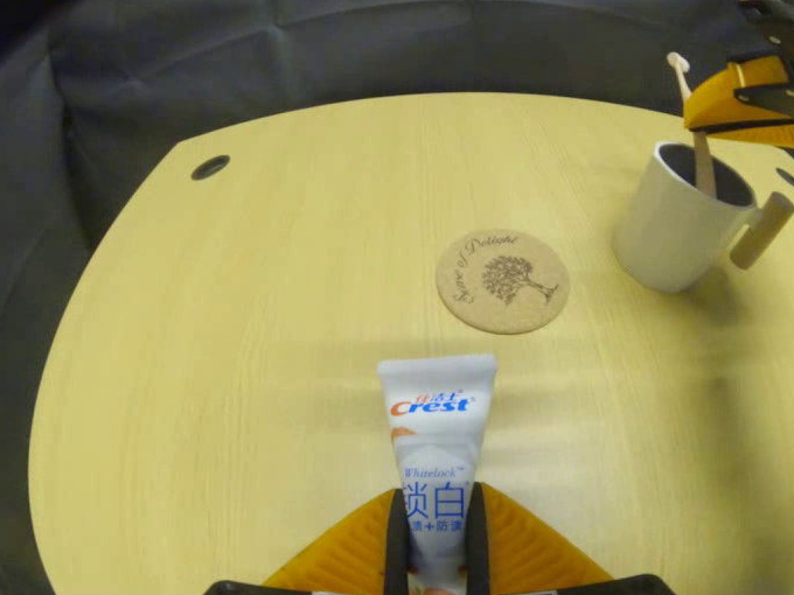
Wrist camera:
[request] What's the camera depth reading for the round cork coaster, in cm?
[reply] about 25.8 cm
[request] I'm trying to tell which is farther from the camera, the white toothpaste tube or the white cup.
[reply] the white cup
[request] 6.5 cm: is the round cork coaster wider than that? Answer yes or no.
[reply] yes
